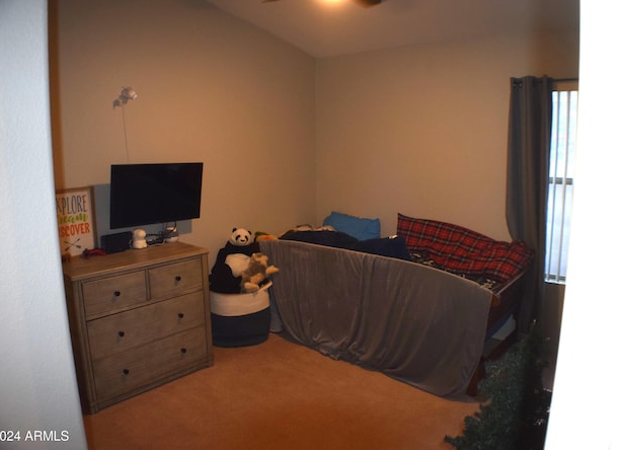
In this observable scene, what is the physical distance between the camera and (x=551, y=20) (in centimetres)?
299

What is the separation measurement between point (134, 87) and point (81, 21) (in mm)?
514

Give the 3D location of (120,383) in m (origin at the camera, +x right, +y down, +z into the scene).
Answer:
(-1.19, 0.99, 2.64)

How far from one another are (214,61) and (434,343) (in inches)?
113

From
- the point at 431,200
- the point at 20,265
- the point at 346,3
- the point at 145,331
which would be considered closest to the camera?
the point at 20,265

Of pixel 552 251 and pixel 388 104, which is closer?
pixel 552 251

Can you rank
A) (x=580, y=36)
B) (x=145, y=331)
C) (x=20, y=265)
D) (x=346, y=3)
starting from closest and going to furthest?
(x=580, y=36)
(x=20, y=265)
(x=145, y=331)
(x=346, y=3)

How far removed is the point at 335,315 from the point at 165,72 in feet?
7.59

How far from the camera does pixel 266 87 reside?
161 inches

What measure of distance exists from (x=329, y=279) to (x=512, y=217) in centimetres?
157

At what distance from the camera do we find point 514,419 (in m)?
1.49

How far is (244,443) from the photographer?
2269 mm

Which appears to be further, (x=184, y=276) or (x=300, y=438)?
(x=184, y=276)

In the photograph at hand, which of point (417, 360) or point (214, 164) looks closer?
point (417, 360)

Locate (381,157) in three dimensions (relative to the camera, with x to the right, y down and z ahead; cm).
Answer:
(72, -68, 423)

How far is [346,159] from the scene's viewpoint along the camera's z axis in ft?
14.8

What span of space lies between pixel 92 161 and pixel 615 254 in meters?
3.09

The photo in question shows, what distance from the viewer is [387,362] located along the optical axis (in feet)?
9.68

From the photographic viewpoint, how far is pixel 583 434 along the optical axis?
614mm

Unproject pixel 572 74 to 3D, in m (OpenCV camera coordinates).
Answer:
(1.91, -1.09, 3.02)

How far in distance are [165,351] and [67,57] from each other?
204 centimetres

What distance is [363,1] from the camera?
2.61 m

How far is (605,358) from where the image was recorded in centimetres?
59
